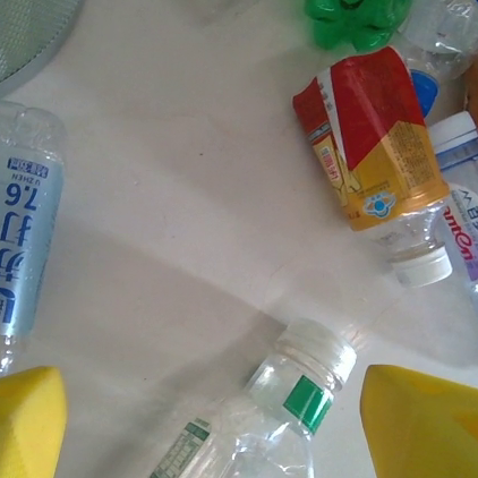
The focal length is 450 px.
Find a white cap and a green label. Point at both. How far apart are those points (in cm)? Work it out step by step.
White cap: pixel (455, 130), depth ≈ 26.8 cm
Green label: pixel (309, 404), depth ≈ 21.3 cm
Gap in the image plane ≈ 17.6 cm
Depth gap = 26.8 - 21.3 = 5.5 cm
Straight-line distance = sqrt(gap in the image plane^2 + depth gap^2) = sqrt(17.6^2 + 5.5^2) = 18.4 cm
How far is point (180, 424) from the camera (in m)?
0.237
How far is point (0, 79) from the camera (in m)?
0.228
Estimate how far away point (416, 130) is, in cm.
23.6
